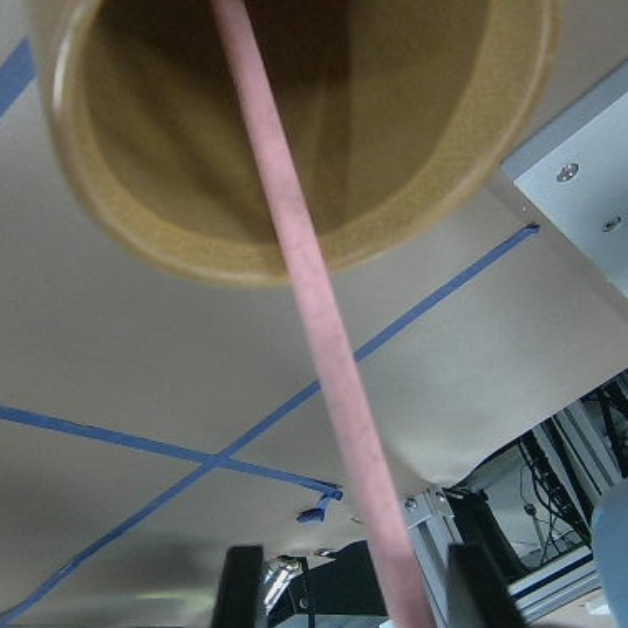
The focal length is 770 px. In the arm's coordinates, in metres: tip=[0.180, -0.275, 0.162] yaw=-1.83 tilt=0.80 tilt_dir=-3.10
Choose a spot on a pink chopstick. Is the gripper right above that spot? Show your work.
Pink chopstick: pixel (314, 297)
Going straight down, the gripper lands at: (180, 109)
Error right in the picture ≈ 0.001 m
Error up in the picture ≈ 0.057 m, after correcting for the viewing angle (in raw pixels, the point is below the landing spot)
Picture right, in the arm's axes = (cos(yaw), sin(yaw)) = (cos(-1.83), sin(-1.83)) = (-0.256, -0.967)
Picture up, in the arm's axes = (-sin(yaw), cos(yaw)) = (0.967, -0.256)
Move = error right × picture right + error up × picture up = 0.001 × (-0.256, -0.967) + 0.057 × (0.967, -0.256) = (0.055, -0.016) m
New position = tip + move = (0.180, -0.275) + (0.055, -0.016) = (0.235, -0.291) m
Length of the move = √(0.055² + (-0.016)²) = 0.057 m
Lined up (within 0.02 m)? 0.057 ≥ 0.02, so no
